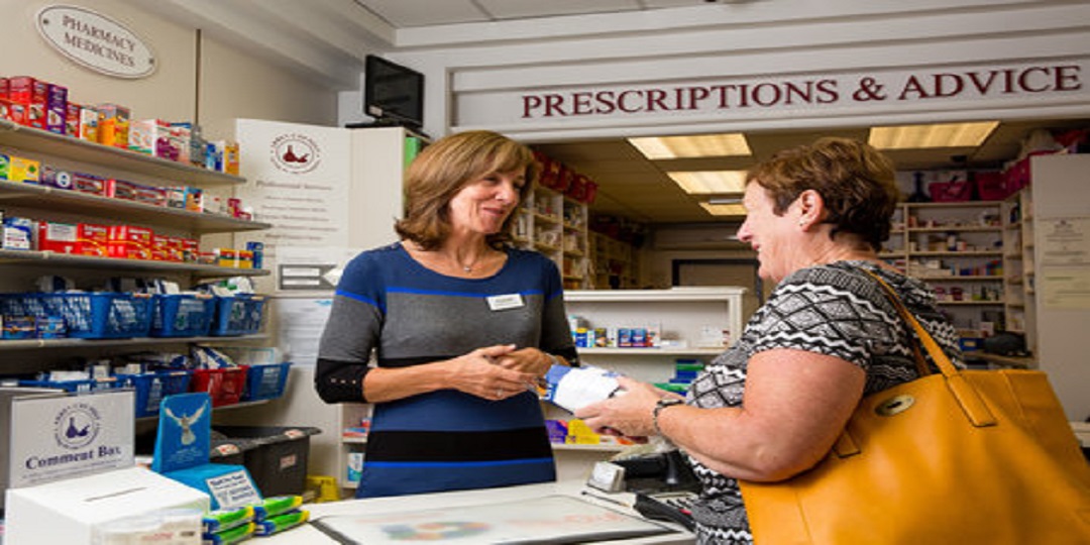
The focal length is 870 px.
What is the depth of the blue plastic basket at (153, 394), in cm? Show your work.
Edge pixels: (117, 381), (191, 374)
True size ≈ 33.0 cm
Apparent size = √((191 - 117)² + (381 - 374)²) = 74 px
Distance = focal length · true size / apparent size = 870 · 33.0 / 74 = 388.0 cm
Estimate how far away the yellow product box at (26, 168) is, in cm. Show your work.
Edge pixels: (7, 169), (41, 169)
True size ≈ 13.0 cm
Apparent size = 41 - 7 = 34 px
Distance = focal length · true size / apparent size = 870 · 13.0 / 34 = 332.6 cm
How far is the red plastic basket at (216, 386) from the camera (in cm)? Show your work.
Edge pixels: (190, 386), (245, 386)
True size ≈ 27.1 cm
Apparent size = 245 - 190 = 55 px
Distance = focal length · true size / apparent size = 870 · 27.1 / 55 = 428.7 cm
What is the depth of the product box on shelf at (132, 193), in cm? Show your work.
Edge pixels: (104, 187), (167, 199)
True size ≈ 28.8 cm
Apparent size = √((167 - 104)² + (199 - 187)²) = 64 px
Distance = focal length · true size / apparent size = 870 · 28.8 / 64 = 391.5 cm
